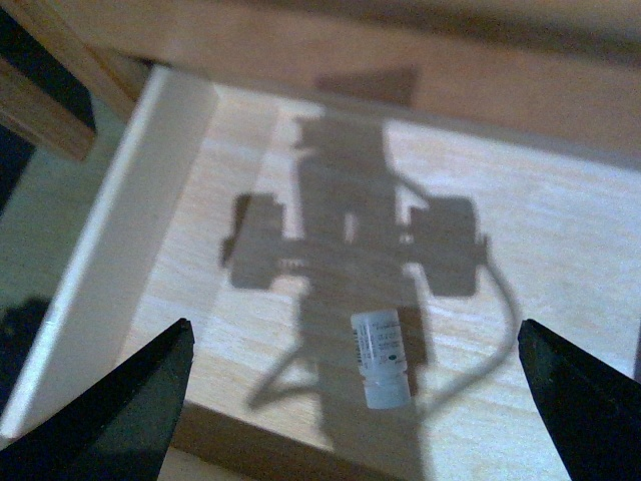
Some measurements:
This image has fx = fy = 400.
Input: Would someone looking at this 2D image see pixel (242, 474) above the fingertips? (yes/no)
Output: no
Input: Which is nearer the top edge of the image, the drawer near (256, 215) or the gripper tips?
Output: the drawer near (256, 215)
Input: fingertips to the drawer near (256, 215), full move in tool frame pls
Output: 5.5 centimeters left, 5.8 centimeters down and 18.7 centimeters forward
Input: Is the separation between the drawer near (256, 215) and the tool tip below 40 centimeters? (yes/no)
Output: yes
